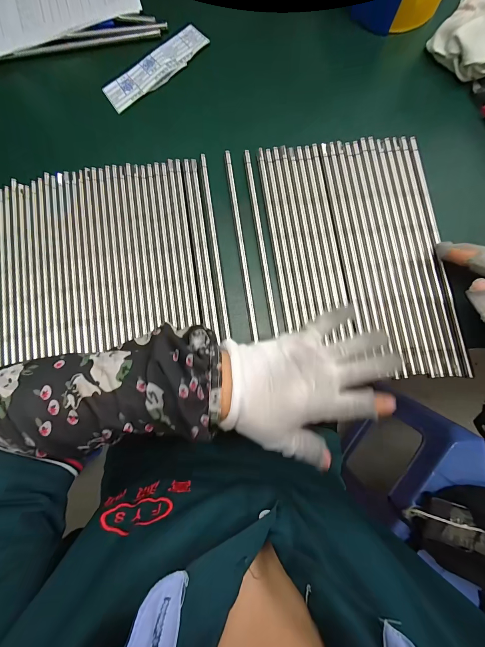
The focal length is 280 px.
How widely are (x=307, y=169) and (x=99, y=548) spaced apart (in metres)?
0.359

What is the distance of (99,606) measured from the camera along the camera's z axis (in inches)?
5.52

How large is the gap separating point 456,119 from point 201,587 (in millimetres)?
450

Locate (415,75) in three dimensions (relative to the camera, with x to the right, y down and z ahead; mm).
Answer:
(188, -269, 309)

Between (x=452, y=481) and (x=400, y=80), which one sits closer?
(x=400, y=80)

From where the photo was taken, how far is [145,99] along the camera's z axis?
1.083 ft

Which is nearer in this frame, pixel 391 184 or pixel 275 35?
pixel 391 184

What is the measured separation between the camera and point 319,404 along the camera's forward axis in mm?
234

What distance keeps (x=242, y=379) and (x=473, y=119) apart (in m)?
0.355

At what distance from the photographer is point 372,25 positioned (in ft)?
1.007

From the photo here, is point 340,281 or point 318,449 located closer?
point 318,449

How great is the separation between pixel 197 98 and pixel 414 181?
0.256 metres

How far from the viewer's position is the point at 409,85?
1.020 ft

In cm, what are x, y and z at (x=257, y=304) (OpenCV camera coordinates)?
(1.6, -2.0, 29.6)

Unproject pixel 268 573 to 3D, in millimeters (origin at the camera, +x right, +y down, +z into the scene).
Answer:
(17, 164, 186)

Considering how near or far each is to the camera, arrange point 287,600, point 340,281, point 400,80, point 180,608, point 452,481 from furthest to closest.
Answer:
point 452,481
point 400,80
point 340,281
point 287,600
point 180,608

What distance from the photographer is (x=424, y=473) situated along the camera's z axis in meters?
0.554

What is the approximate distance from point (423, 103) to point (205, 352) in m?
0.354

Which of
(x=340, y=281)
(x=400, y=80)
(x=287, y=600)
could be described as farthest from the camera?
(x=400, y=80)

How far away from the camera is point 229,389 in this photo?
0.208 metres

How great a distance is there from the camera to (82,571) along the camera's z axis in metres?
0.155

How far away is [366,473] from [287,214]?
0.959 metres

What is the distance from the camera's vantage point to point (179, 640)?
0.127m
